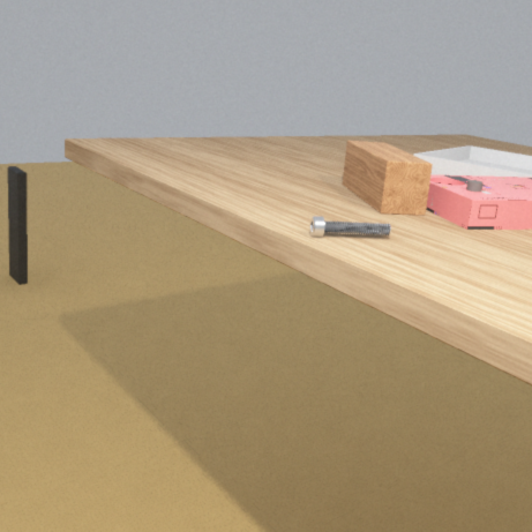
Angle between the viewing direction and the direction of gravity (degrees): 71
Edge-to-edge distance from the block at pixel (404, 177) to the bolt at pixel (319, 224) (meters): 0.094
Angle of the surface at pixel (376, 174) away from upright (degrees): 0
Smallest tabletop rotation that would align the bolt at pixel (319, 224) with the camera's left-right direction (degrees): 8
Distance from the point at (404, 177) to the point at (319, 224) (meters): 0.157
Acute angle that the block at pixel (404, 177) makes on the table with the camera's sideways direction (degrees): 80
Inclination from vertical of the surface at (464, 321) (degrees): 1
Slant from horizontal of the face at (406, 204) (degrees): 90
